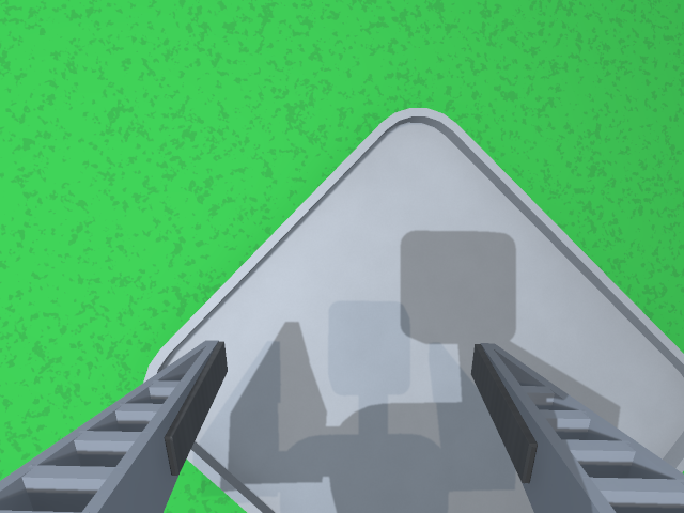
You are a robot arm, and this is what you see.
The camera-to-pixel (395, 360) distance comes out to 22.7cm.
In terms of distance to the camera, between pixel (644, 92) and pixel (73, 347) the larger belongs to pixel (644, 92).
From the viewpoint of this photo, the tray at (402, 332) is 22.8cm away.
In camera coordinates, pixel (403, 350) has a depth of 22.8cm.
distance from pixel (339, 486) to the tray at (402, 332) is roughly 9.1cm
